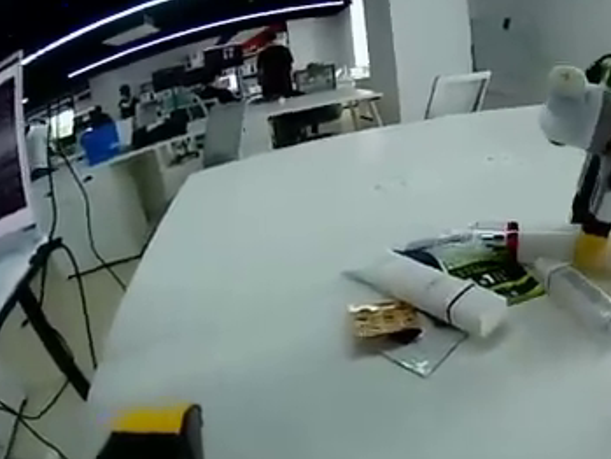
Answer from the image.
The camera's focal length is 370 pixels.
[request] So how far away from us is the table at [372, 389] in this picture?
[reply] about 0.27 metres
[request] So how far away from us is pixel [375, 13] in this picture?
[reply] about 2.75 metres
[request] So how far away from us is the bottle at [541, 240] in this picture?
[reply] about 0.32 metres
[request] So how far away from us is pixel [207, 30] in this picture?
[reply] about 5.50 metres
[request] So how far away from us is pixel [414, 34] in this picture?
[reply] about 2.59 metres
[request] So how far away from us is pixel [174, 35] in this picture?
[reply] about 5.37 metres
